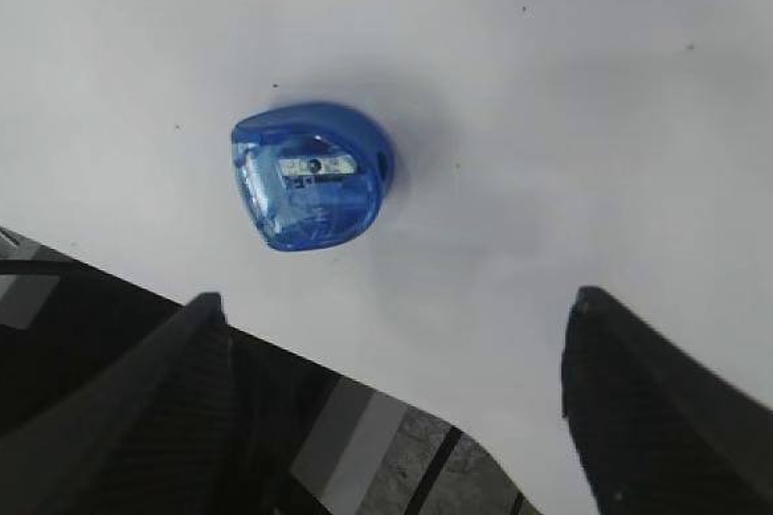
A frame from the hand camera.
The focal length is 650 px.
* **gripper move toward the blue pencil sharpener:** left: 19 millimetres, up: 8 millimetres, forward: 50 millimetres
